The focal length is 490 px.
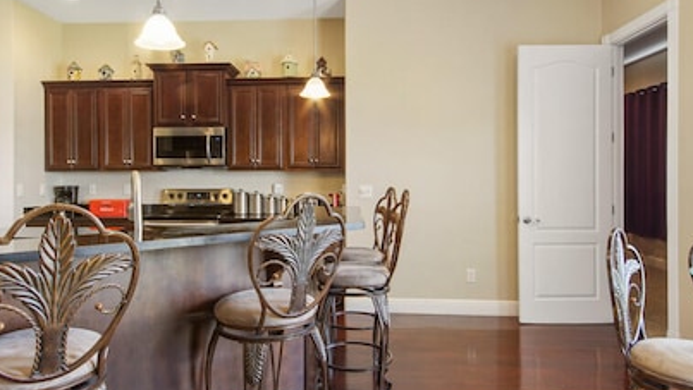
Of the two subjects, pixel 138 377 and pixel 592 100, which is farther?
pixel 592 100

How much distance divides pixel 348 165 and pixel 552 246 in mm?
1871

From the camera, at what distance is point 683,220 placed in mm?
3408

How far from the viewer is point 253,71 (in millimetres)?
5044

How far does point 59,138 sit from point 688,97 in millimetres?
5492

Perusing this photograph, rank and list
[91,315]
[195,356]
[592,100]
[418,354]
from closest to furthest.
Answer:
[91,315] → [195,356] → [418,354] → [592,100]

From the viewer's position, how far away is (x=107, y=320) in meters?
1.74

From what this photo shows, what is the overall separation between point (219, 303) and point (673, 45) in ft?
11.1

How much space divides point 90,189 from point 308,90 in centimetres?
300

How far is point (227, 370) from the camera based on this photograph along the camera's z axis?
2142mm

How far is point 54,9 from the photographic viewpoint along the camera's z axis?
476 cm

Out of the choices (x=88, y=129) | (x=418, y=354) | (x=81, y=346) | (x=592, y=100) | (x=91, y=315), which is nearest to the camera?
(x=81, y=346)

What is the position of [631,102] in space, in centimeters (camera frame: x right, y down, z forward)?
(373, -124, 669)

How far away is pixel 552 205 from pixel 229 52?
11.7 ft

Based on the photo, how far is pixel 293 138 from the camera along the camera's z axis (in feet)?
16.3

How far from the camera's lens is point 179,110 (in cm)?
492

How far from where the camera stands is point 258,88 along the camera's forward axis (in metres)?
4.95

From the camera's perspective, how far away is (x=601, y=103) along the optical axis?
4224 millimetres

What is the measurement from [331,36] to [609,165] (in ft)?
9.56

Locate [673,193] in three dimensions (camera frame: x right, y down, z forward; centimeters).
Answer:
(219, -2, 349)

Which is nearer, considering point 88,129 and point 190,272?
point 190,272

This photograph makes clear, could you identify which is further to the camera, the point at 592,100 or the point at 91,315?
the point at 592,100

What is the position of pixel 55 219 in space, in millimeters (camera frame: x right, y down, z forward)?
(-728, 59, 1188)
